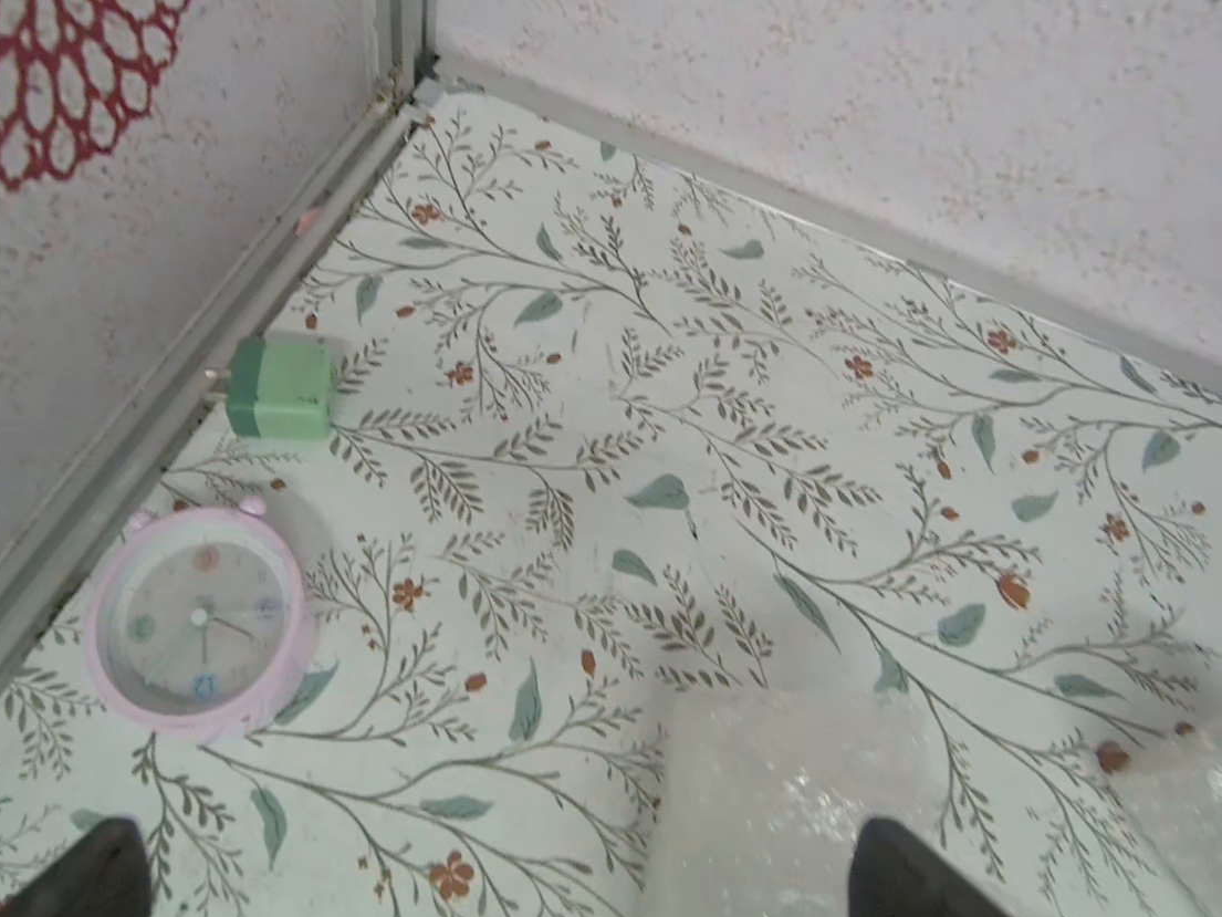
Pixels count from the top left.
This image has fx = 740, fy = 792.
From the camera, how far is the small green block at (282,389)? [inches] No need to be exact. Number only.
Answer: 14
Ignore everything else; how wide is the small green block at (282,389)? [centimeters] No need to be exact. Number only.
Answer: 5
